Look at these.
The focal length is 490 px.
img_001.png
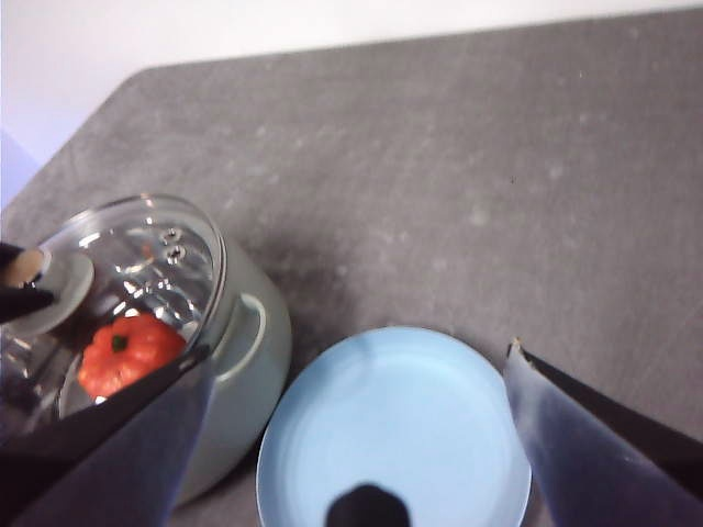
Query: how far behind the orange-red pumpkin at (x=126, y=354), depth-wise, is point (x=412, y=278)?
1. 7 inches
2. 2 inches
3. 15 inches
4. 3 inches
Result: 4
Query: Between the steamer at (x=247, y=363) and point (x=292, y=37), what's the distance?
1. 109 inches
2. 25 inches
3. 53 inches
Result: 2
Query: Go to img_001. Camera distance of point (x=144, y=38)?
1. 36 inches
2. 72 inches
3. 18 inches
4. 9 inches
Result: 1
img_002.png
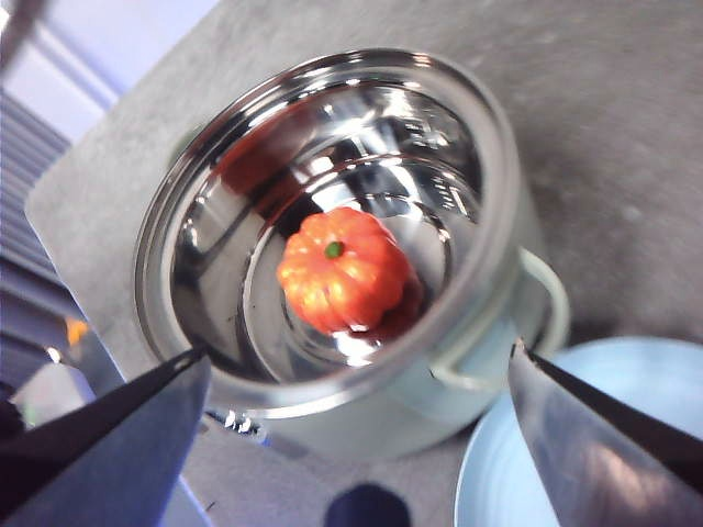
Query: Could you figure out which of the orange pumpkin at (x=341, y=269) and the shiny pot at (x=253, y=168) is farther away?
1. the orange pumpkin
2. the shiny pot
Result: 2
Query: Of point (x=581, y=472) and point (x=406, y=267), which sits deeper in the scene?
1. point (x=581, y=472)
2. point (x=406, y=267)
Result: 2
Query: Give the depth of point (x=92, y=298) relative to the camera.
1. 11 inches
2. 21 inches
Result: 2
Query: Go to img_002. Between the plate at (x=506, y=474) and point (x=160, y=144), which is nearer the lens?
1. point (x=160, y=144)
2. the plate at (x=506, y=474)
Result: 2
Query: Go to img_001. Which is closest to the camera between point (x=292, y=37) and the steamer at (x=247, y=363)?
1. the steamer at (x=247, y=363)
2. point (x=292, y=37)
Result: 1
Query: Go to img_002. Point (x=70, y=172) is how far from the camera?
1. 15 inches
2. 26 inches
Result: 2
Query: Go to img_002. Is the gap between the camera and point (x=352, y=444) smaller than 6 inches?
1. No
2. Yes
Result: 1
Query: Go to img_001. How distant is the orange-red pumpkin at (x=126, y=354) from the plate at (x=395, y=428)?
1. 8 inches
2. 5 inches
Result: 1
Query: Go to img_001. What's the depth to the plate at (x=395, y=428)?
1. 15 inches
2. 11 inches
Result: 1
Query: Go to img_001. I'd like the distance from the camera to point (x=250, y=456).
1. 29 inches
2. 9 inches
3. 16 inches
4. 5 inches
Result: 3
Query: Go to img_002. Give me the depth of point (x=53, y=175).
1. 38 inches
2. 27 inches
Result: 2
